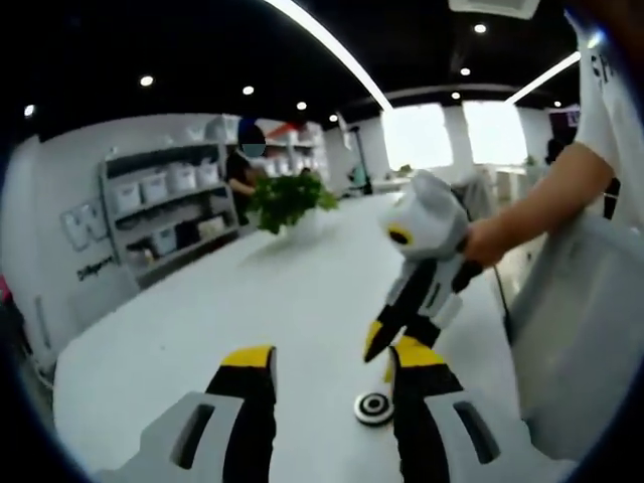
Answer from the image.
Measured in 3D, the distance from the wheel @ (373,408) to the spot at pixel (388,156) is 5290 mm.
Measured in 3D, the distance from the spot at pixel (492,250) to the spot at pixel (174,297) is 817 mm.
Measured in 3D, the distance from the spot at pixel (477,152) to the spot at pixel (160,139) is 5594 mm.
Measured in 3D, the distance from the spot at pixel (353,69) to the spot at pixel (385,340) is 3397 mm.
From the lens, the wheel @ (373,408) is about 165 mm away.
